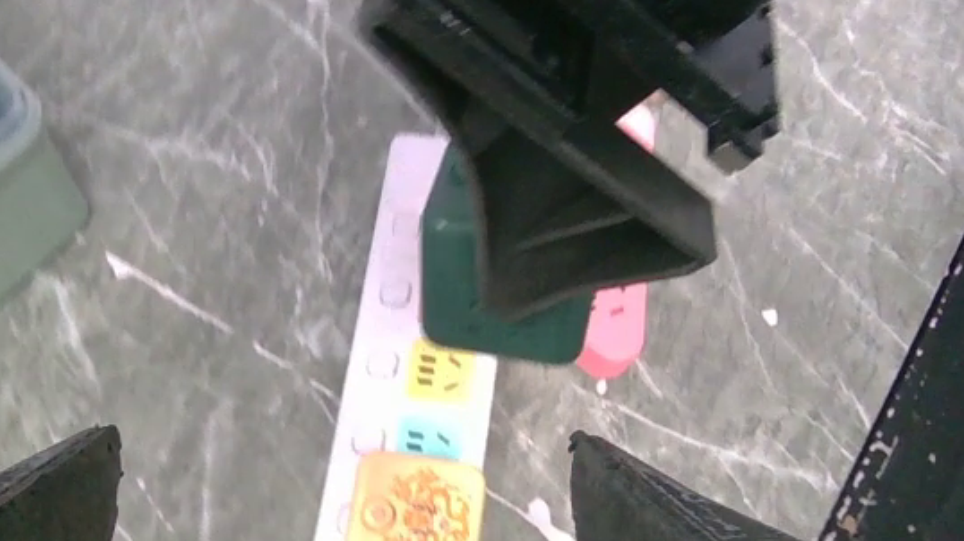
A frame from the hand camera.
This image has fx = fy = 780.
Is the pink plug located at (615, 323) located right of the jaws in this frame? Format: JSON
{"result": true}
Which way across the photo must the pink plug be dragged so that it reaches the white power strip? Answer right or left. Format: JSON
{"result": "left"}
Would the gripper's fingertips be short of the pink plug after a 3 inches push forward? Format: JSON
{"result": true}
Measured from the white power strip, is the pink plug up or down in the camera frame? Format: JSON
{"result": "up"}
